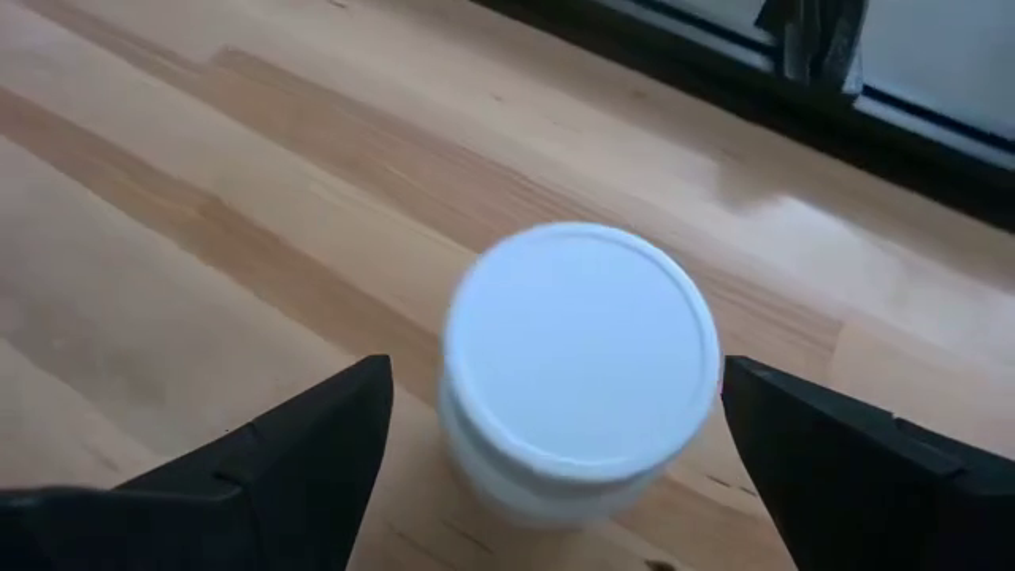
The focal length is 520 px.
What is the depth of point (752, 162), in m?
0.176
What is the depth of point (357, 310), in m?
0.144
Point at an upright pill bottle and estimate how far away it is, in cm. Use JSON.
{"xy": [578, 368], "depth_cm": 6.8}
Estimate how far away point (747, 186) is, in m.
0.171
